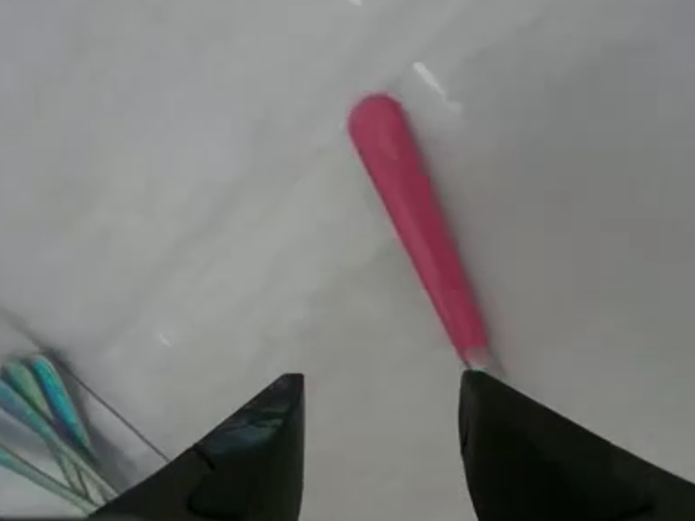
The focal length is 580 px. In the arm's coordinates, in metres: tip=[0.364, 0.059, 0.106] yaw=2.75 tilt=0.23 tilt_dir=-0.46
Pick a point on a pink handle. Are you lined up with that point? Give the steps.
Pink handle: at (377, 121)
Spot straight below the gripper: (416, 267)
Error right in the picture ~ -0.014 m
Error up in the picture ~ 0.048 m
Picture right, in the arm's axes = (cos(yaw), sin(yaw)) = (cos(2.75), sin(2.75)) = (-0.924, 0.382)
Picture up, in the arm's axes = (-sin(yaw), cos(yaw)) = (-0.382, -0.924)
Move = error right * picture right + error up * picture up = -0.014 * (-0.924, 0.382) + 0.048 * (-0.382, -0.924) = (-0.005, -0.050) m
New position = tip + move = (0.364, 0.059) + (-0.005, -0.050) = (0.359, 0.009) m
Distance to move = sqrt((-0.005)**2 + (-0.050)**2) = 0.050 m
Lined up (within 0.02 m)? 0.050 >= 0.02, so no
